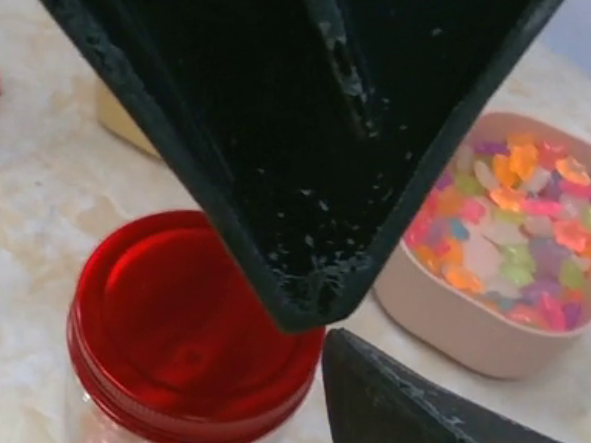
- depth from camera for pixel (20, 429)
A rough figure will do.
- ~10 inches
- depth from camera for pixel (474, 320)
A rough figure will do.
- ~12 inches
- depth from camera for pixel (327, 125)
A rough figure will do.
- ~3 inches
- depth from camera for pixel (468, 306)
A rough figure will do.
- ~12 inches
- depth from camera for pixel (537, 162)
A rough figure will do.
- ~18 inches
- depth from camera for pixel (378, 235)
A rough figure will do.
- ~4 inches
